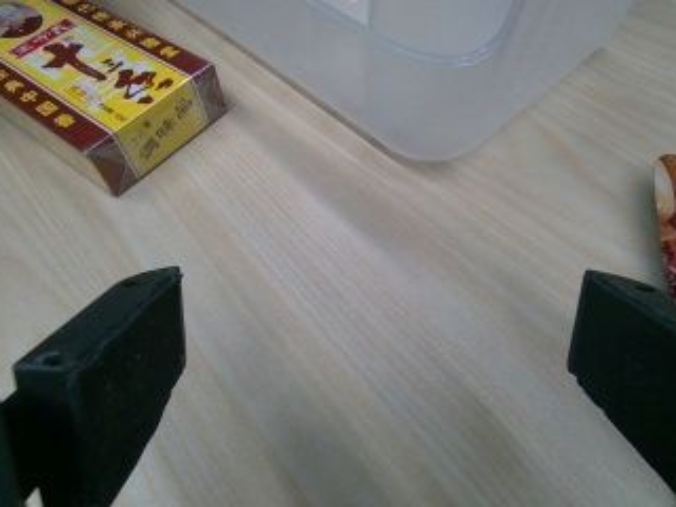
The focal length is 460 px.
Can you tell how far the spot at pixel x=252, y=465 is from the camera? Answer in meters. Its depth is about 0.12 m.
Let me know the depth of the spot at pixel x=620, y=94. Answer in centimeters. Estimated at 19 cm.
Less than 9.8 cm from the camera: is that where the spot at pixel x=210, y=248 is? No
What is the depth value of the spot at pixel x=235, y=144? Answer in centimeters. I'd estimate 18 cm.
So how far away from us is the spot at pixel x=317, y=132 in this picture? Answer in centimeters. Roughly 18 cm.
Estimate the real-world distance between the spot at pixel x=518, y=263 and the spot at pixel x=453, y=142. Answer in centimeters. Estimated: 5 cm.
